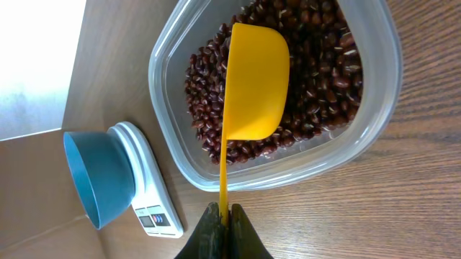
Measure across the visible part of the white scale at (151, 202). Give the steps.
Physical size ≈ 21.5 cm
Opposite edges: (119, 123), (165, 236)
Size in the image = √((165 − 119)² + (236 − 123)²) = 122 px
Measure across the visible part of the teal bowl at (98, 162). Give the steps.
Physical size ≈ 14.1 cm
Opposite edges: (88, 132), (116, 217)
Size in the image = √((116 − 88)² + (217 − 132)²) = 89 px
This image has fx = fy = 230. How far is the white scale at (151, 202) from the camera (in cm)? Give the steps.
Depth = focal length × physical size / size in the image = 230 × 21.5 / 122 = 40.5 cm
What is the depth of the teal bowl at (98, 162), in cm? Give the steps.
Depth = focal length × physical size / size in the image = 230 × 14.1 / 89 = 36.4 cm
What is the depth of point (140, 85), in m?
0.378
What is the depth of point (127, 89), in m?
0.420
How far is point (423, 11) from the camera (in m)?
0.119
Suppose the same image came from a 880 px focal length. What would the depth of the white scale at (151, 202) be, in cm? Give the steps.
Depth = focal length × physical size / size in the image = 880 × 21.5 / 122 = 155.1 cm
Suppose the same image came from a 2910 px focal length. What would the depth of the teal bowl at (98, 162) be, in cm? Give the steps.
Depth = focal length × physical size / size in the image = 2910 × 14.1 / 89 = 461.0 cm
